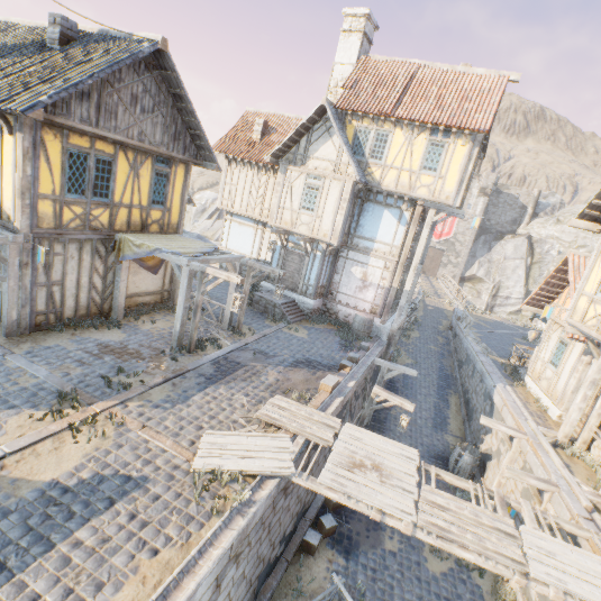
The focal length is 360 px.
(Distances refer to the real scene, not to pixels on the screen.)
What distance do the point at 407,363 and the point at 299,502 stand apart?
13.9 meters

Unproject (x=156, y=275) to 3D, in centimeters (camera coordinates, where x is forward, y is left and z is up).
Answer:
(1469, 566, 97)

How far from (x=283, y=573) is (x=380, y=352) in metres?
9.57

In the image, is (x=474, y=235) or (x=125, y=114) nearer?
(x=125, y=114)

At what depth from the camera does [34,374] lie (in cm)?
914

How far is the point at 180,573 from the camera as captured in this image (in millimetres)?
5274

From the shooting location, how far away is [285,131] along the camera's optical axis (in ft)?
67.2

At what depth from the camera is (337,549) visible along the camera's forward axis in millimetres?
9871

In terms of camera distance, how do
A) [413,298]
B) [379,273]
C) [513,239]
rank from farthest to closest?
[513,239], [413,298], [379,273]

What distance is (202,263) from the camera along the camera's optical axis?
467 inches

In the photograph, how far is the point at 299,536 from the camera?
378 inches

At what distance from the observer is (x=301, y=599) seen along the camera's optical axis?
8.44m

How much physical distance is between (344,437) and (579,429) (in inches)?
391

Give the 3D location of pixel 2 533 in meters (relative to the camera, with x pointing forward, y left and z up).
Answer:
(5.42, 4.30, -3.38)

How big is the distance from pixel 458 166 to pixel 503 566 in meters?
14.0

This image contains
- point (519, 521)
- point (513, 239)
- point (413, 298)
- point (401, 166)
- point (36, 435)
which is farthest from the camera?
point (513, 239)

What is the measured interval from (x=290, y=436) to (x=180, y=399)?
10.0 ft

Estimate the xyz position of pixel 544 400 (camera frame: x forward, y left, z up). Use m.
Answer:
(14.37, -10.22, -4.18)

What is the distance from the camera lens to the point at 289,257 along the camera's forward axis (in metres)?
18.7

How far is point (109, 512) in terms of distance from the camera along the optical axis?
6044 mm

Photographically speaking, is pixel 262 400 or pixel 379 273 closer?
pixel 262 400

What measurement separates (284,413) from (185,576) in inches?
173

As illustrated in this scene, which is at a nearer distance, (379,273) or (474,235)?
(379,273)
